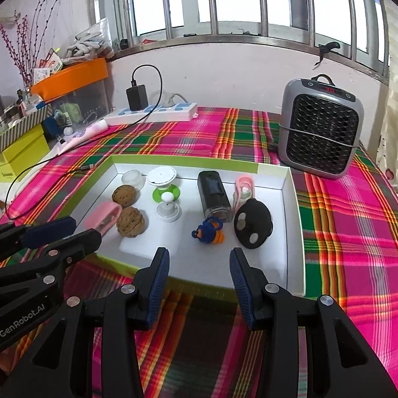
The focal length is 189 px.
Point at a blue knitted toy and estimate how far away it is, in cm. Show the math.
Pixel: (209, 234)
Edges: (194, 230), (221, 229)
Size in the image = sqrt((221 - 194)^2 + (230 - 229)^2) = 27 px
Actual size: about 2.4 cm
Depth = focal length * actual size / size in the image = 189 * 2.4 / 27 = 16.8 cm
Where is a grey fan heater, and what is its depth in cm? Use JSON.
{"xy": [321, 129], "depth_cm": 18.5}
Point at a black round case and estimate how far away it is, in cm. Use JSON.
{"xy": [252, 223], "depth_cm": 15.6}
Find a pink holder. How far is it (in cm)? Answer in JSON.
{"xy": [245, 186], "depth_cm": 20.0}
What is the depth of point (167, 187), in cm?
20.6
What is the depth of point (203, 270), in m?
0.156
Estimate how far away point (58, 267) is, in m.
0.087
